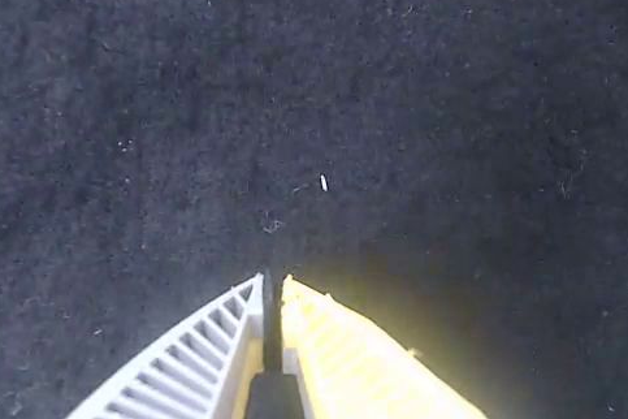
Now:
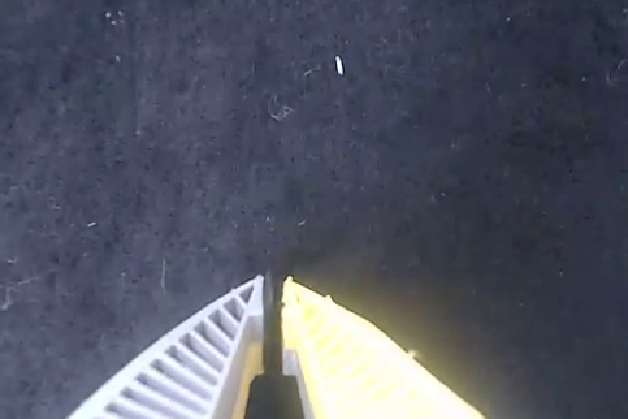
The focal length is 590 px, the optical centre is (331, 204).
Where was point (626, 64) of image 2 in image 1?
[577, 176]
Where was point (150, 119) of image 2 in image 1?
[155, 234]
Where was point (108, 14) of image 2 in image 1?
[120, 143]
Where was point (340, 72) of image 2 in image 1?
[324, 189]
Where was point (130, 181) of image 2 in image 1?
[136, 291]
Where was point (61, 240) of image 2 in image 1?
[70, 347]
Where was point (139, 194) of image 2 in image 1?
[143, 303]
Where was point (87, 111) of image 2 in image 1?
[99, 228]
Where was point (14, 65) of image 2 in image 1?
[35, 190]
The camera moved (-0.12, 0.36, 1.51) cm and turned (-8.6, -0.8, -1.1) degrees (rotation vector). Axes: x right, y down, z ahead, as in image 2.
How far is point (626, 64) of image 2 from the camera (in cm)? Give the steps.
Match in image 1: (577, 176)
Lens distortion: small
Corrected for the turn = (577, 176) rotated by (8.6, 0.8, 1.1) degrees = (593, 90)
Disparity in x = 593 - 626 = -33 px
Pixels from centre = 593 - 331 = 262 px
Depth = (focal length × move right - pixels from centre × move ahead) / disparity = (590 × (-0.12) - 262 × 1.51) / (-33) = (-70.8 - 395.62) / (-33) = -466.42 / (-33) = 14.1 cm
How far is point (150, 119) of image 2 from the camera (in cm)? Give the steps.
Match in image 1: (155, 234)
Lens distortion: small
Corrected for the turn = (155, 234) rotated by (8.6, 0.8, 1.1) degrees = (164, 142)
Disparity in y = 142 - 119 = 23 px
Pixels from centre = 142 - 204 = -62 px
Depth = (focal length × move down - pixels from centre × move ahead) / disparity = (590 × 0.36 - (-62) × 1.51) / 23 = (212.4 - (-93.62)) / 23 = 306.02 / 23 = 13.3 cm
